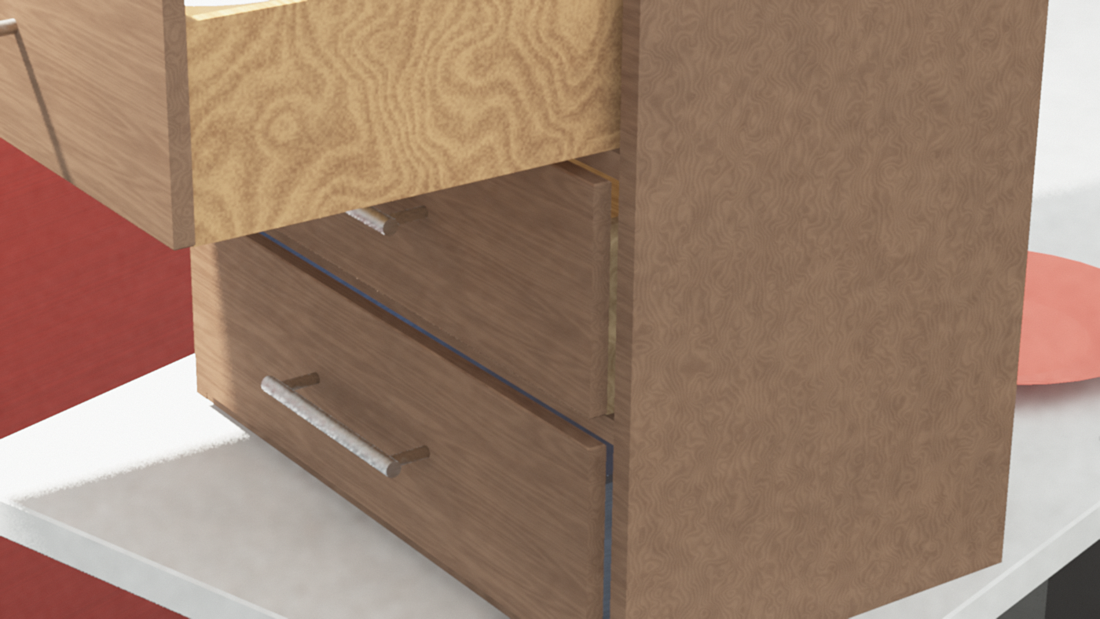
Input: whats closer to the camera the point at column 664, row 586 or the point at column 66, row 611
Output: the point at column 664, row 586
Input: Tell me the distance from the viewpoint to the point at column 456, row 521. No need to be exact. Say it as you would aloud.
Output: one hundred sixty-nine centimetres
Input: How distant is the point at column 609, row 457 from the point at column 636, row 221? No need to be exact. Say it as you would aloud.
Output: thirty-nine centimetres
Input: Can you tell me whether the point at column 731, row 529 or the point at column 228, row 234 is closer to the camera?
Output: the point at column 228, row 234
